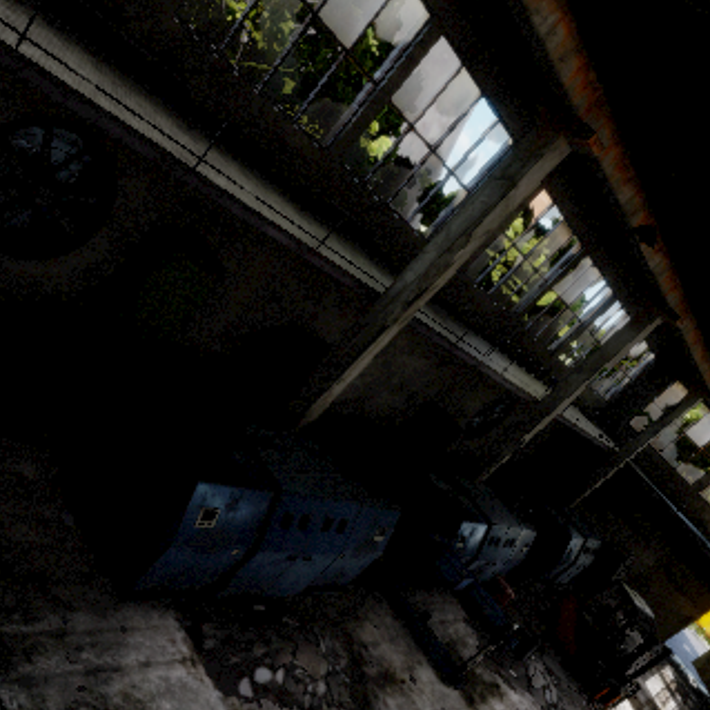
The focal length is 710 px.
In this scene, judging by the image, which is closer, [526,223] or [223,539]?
[223,539]

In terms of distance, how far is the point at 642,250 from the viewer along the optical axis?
15.7 meters

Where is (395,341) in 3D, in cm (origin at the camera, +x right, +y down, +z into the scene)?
(98, -19, 1859)

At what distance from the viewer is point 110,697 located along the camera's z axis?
6.74 metres

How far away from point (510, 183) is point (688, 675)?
81.1 ft

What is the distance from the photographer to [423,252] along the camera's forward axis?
480 inches

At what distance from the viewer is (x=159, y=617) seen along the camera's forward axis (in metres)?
8.24

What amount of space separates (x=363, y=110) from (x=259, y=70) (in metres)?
12.4

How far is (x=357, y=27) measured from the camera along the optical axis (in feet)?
79.1

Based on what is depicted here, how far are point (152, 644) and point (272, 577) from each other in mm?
2472

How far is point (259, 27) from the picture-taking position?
71.4 feet

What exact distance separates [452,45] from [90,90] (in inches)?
295

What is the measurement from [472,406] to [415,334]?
604cm

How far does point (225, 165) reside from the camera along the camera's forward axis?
34.7ft

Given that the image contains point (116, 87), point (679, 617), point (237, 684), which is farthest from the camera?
point (679, 617)

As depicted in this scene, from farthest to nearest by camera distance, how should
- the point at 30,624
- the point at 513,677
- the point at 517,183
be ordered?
the point at 513,677, the point at 517,183, the point at 30,624

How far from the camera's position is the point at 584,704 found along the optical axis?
1657cm

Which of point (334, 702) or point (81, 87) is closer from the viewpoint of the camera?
point (81, 87)

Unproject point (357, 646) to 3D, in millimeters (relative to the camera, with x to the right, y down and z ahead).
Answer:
(43, 4813, 11073)

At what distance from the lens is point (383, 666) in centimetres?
1118

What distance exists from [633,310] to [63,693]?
77.0ft

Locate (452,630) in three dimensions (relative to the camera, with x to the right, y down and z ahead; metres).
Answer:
(2.07, 5.83, 14.33)

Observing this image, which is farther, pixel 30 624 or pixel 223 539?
pixel 223 539
